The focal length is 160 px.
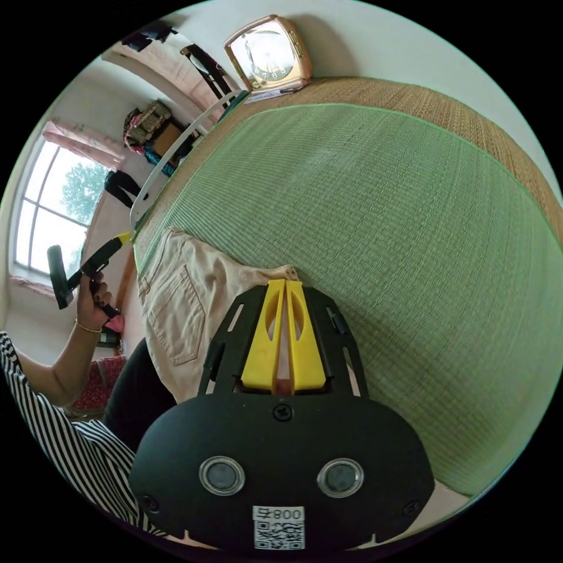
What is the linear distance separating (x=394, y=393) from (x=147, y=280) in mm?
626

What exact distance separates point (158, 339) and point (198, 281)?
7.89 inches

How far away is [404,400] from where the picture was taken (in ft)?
0.47

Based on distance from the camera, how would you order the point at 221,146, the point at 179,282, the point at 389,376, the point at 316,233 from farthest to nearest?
the point at 221,146 > the point at 179,282 > the point at 316,233 > the point at 389,376

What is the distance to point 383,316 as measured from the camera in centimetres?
18.2

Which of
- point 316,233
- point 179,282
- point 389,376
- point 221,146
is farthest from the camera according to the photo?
point 221,146

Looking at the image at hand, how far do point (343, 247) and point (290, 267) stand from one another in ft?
0.27

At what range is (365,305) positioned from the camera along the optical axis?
0.20 metres

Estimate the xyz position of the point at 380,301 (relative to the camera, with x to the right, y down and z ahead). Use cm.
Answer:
(12.6, 1.8, 18.8)

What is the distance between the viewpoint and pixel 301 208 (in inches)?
10.47

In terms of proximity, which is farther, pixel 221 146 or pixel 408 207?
pixel 221 146

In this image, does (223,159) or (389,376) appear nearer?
(389,376)

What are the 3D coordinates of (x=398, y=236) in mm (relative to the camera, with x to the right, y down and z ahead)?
(162, -71, 189)

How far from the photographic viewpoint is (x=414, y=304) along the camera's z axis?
167 millimetres

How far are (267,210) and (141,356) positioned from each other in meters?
0.55

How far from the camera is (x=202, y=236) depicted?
1.232ft

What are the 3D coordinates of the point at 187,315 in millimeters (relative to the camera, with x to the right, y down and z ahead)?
(-199, 59, 309)

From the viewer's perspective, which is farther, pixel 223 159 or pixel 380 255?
pixel 223 159

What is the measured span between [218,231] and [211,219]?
0.06 meters

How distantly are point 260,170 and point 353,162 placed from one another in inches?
8.68

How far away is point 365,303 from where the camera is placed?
0.641 ft

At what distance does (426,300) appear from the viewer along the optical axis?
0.16 metres

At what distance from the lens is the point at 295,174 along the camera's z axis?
29.0 cm
